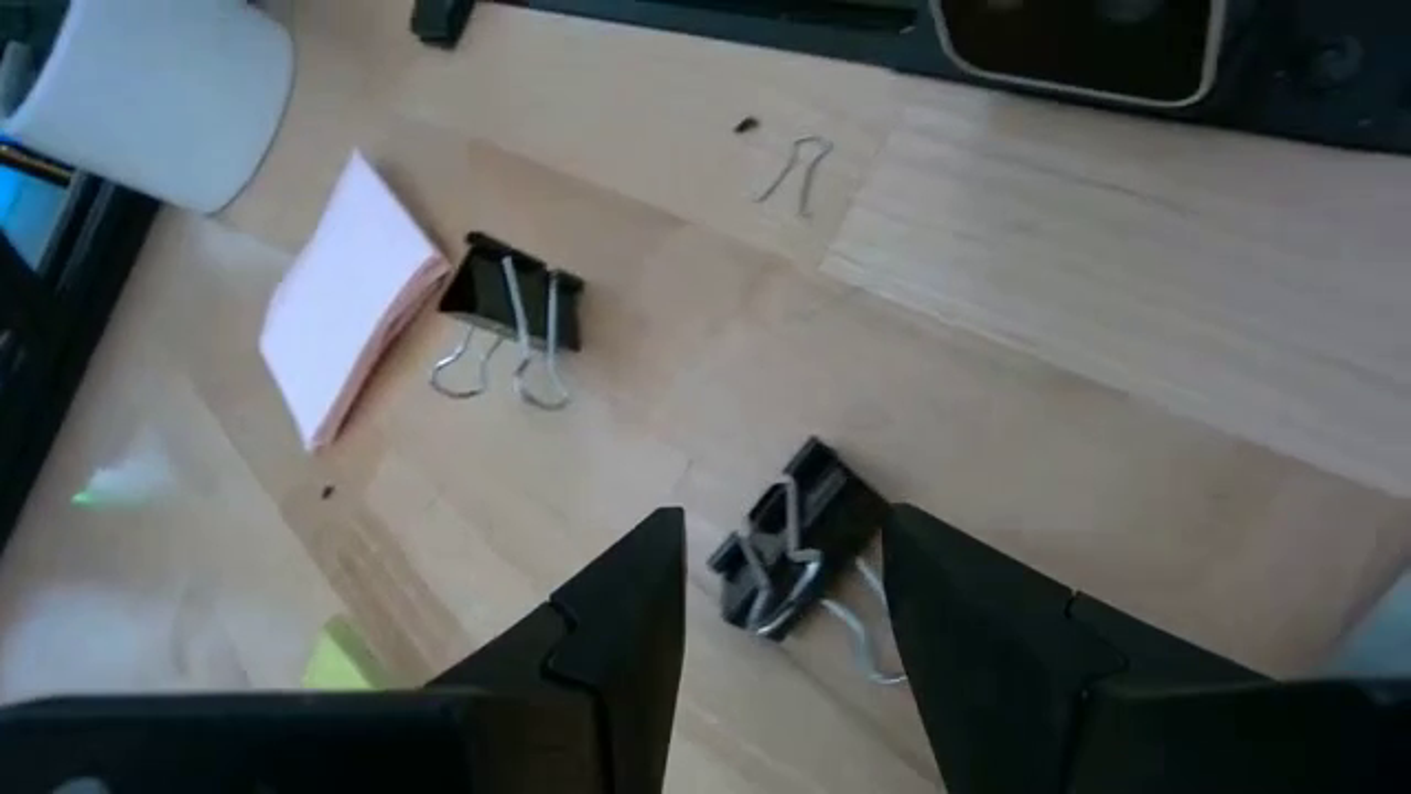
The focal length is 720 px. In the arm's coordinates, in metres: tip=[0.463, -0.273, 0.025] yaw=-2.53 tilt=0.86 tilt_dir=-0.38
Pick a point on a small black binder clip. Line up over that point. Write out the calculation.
Small black binder clip: at (777, 554)
Spot straight below the gripper: (815, 540)
Error right in the image ≈ -0.008 m
Error up in the image ≈ -0.002 m
Image right, in the arm's axes = (cos(yaw), sin(yaw)) = (cos(-2.53), sin(-2.53)) = (-0.819, -0.574)
Image up, in the arm's axes = (-sin(yaw), cos(yaw)) = (0.574, -0.819)
Move = error right × image right + error up × image up = -0.008 × (-0.819, -0.574) + (-0.002) × (0.574, -0.819) = (0.005, 0.006) m
New position = tip + move = (0.463, -0.273) + (0.005, 0.006) = (0.468, -0.267) m
Length of the move = √(0.005² + 0.006²) = 0.008 m
Lined up already (within 0.02 m)? 0.008 < 0.02, so yes
